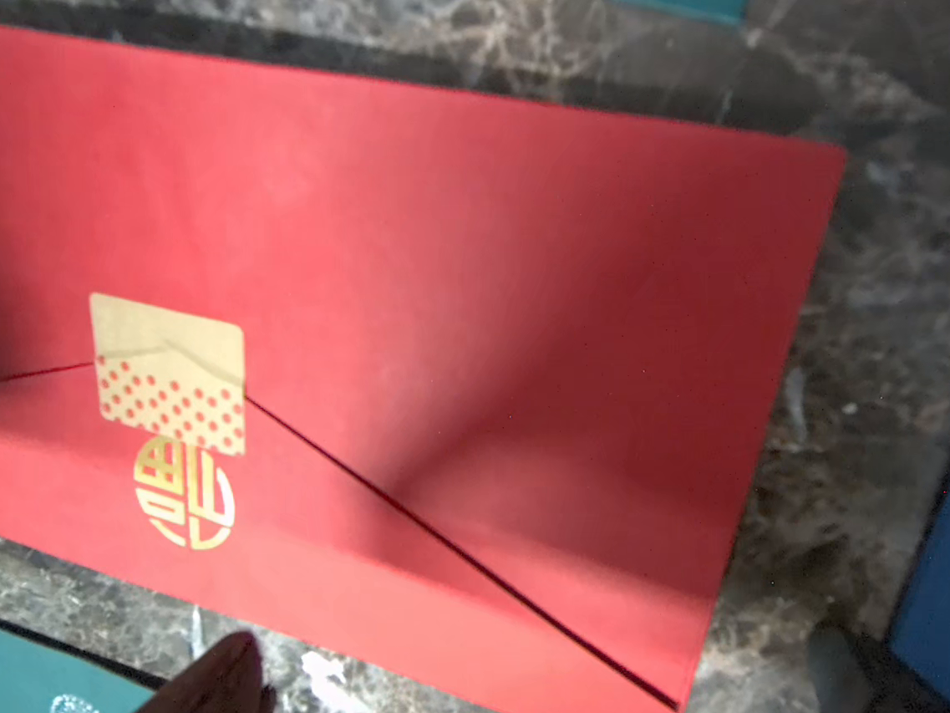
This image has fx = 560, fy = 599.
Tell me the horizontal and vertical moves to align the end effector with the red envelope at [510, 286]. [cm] left: 0.5, up: 5.4
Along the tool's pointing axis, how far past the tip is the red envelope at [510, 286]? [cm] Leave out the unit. 2.0
